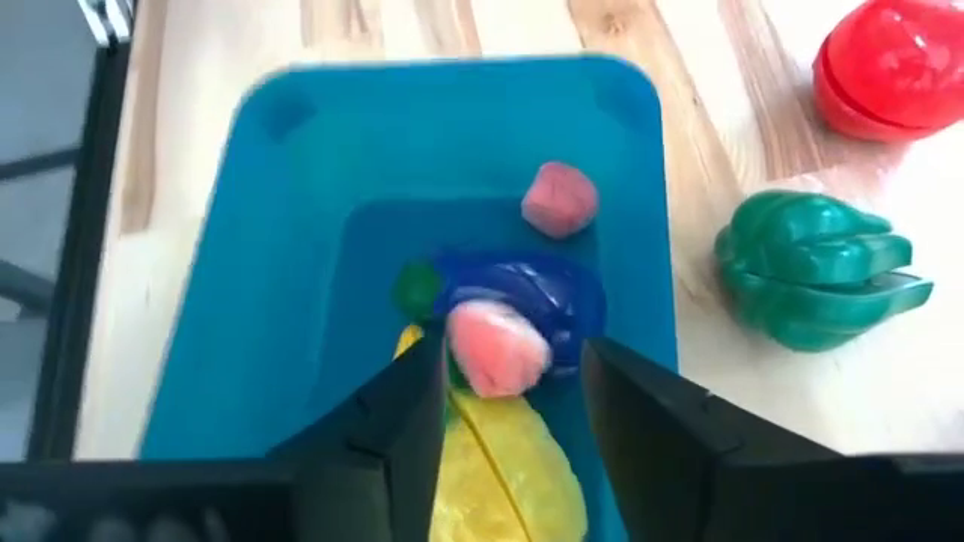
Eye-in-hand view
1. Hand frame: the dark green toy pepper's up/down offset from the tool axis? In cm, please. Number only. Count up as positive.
1.1
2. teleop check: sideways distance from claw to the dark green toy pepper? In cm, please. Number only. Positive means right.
8.5
